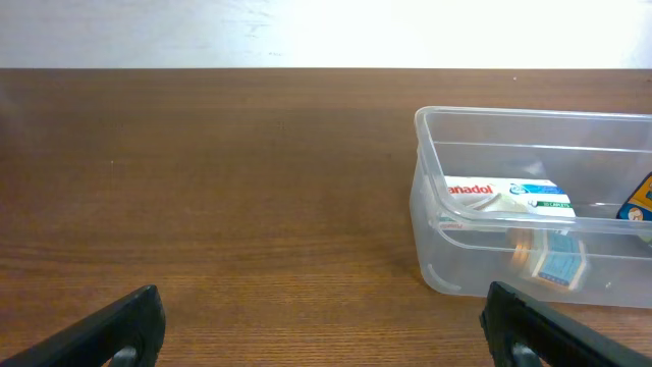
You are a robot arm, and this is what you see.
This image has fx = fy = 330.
fingertips to the container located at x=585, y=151, forward component along the gripper's pointing direction only?
A: 0.222 metres B: 0.110 metres

A: 0.222 metres

Should the end effector go left or right so it's aligned with the container?
A: left B: right

B: right

